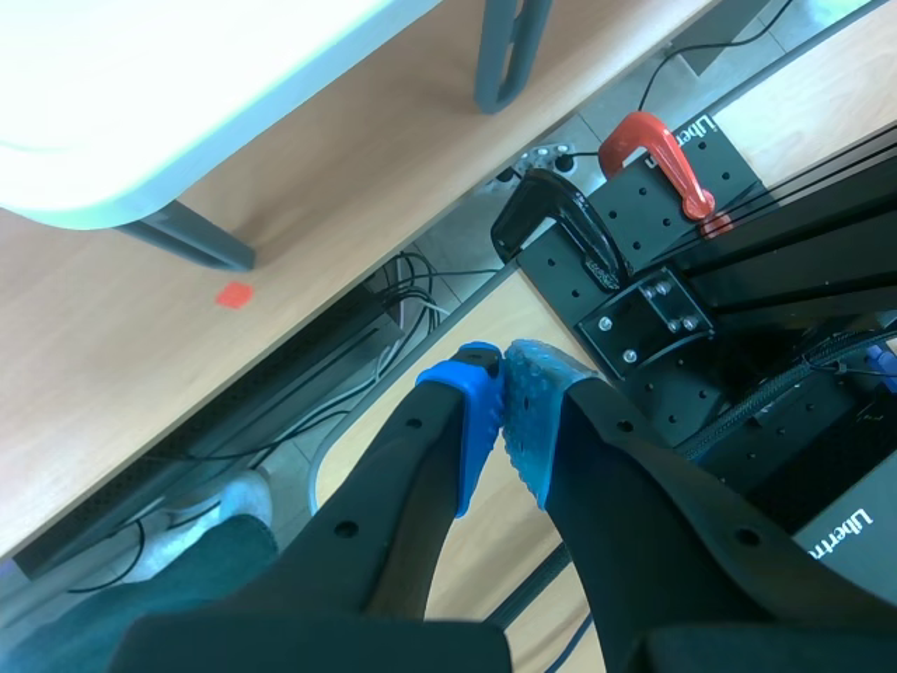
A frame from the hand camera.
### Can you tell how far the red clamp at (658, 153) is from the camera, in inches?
Roughly 16 in.

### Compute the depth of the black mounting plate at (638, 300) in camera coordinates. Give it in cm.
Roughly 40 cm.

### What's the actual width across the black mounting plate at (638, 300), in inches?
Roughly 2 in.

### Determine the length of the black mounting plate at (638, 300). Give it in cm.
Roughly 8 cm.

